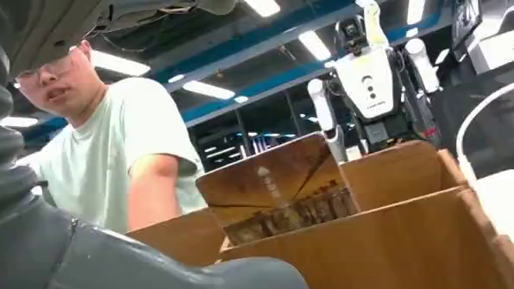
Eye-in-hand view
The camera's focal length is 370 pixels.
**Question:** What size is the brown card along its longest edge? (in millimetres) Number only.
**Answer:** 51

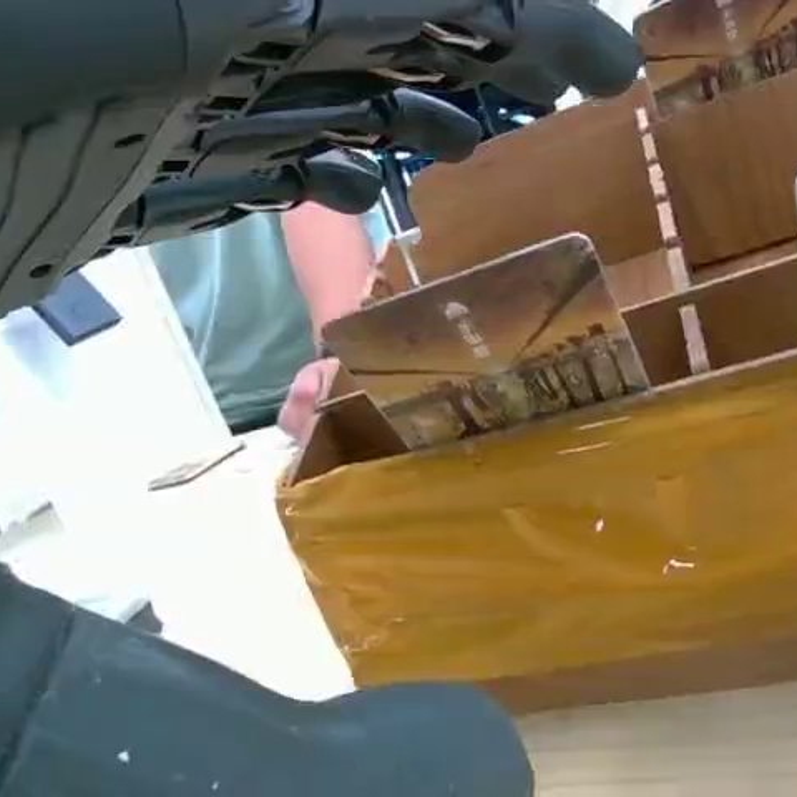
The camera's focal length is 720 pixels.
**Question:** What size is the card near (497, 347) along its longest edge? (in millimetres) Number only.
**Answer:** 52

